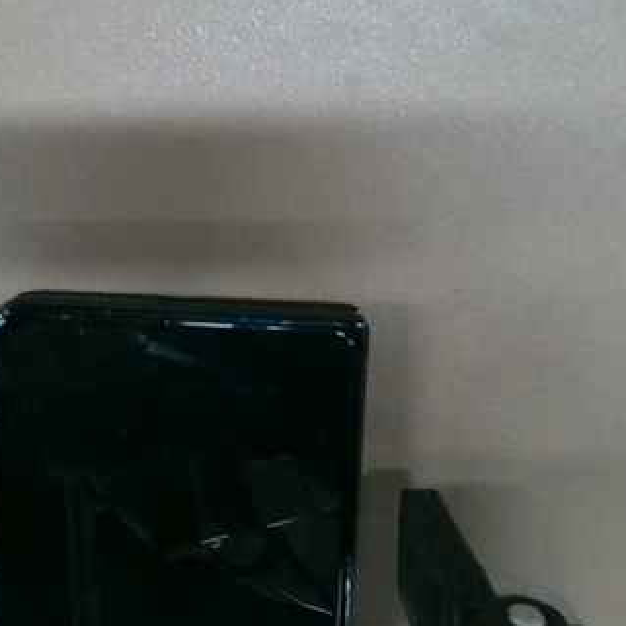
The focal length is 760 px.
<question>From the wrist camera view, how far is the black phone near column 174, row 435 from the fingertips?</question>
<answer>3.2 centimeters</answer>
